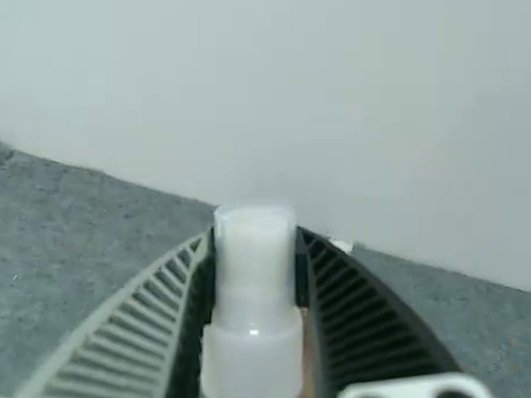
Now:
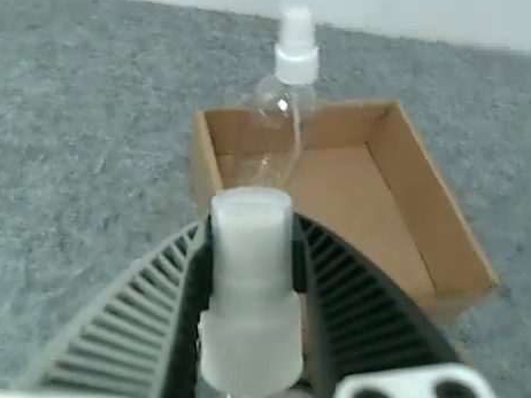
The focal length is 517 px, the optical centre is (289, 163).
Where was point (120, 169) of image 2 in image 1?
hidden
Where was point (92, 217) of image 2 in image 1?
hidden
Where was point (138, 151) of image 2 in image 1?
hidden
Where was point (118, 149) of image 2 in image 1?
hidden
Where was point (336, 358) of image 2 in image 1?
on the gripper
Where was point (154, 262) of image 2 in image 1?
on the gripper
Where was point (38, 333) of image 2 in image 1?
out of view
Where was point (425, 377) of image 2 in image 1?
on the gripper
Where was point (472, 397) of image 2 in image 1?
on the gripper
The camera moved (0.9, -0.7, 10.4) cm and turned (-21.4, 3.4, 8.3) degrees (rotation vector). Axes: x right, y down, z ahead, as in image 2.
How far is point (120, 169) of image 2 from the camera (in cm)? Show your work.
Same point in image 1: hidden, so can't triangulate
Depth ≈ 41.8 cm
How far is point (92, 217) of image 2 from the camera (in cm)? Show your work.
Same point in image 1: hidden, so can't triangulate
Depth ≈ 38.4 cm
